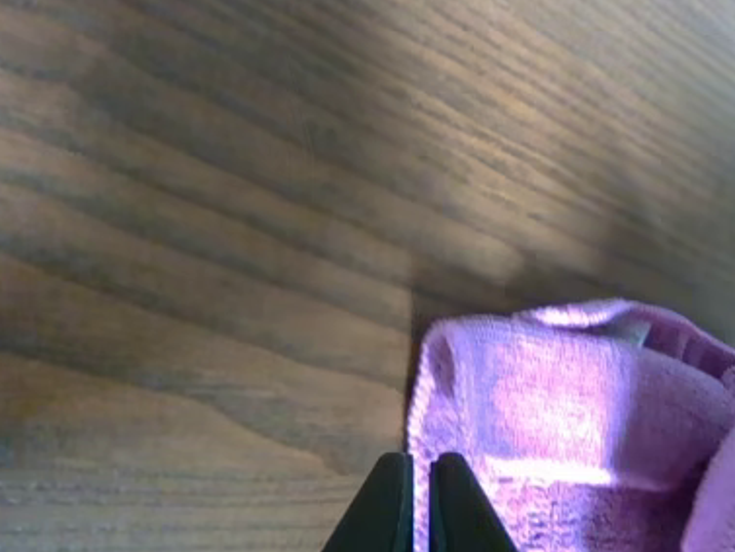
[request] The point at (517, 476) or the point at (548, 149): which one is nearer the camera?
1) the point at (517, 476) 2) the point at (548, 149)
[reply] 1) the point at (517, 476)
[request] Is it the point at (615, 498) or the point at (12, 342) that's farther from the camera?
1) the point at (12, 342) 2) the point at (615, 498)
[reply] 2) the point at (615, 498)
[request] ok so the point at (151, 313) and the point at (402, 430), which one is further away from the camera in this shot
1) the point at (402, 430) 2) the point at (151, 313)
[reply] 1) the point at (402, 430)
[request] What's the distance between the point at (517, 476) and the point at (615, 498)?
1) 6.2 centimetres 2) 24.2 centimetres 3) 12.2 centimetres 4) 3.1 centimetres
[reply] 4) 3.1 centimetres
